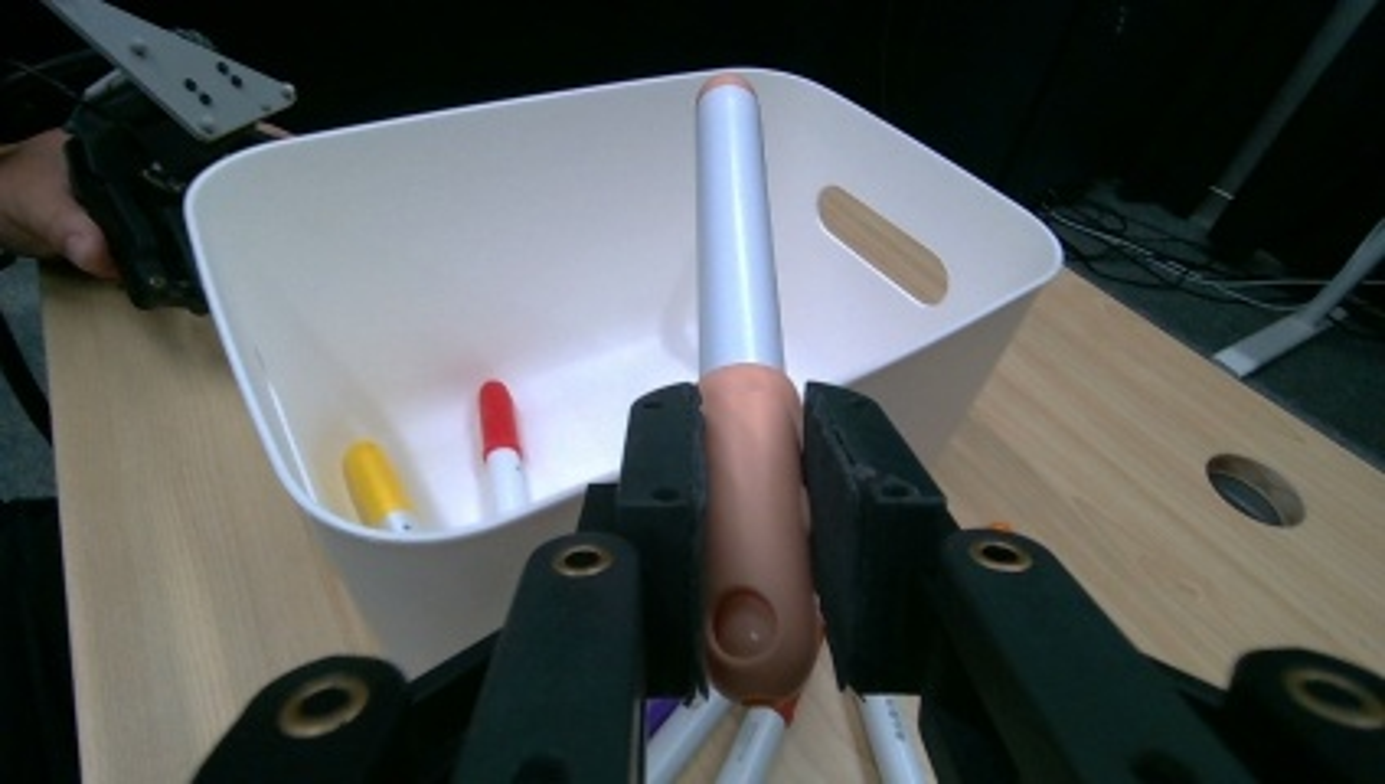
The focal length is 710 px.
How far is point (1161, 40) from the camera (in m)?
1.67
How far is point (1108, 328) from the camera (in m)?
0.47
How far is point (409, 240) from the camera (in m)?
0.28
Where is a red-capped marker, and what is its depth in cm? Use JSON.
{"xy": [498, 429], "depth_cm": 32.0}
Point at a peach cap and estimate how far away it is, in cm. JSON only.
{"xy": [756, 488], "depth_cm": 9.4}
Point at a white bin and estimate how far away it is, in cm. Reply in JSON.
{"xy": [491, 210], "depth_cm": 29.7}
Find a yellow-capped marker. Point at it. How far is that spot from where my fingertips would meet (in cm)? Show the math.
Where the fingertips would meet: pixel (747, 433), depth ≈ 11.2 cm
Yellow-capped marker: pixel (374, 485), depth ≈ 29.7 cm
Forward = object depth − fingertip depth = 29.7 − 11.2 = 18.5 cm
Right of the fingertips ≈ -14.2 cm
Down from the fingertips ≈ 3.2 cm
Straight-line distance = √(forward² + right² + down²) = √(18.5² + (-14.2)² + 3.2²) = 23.5 cm
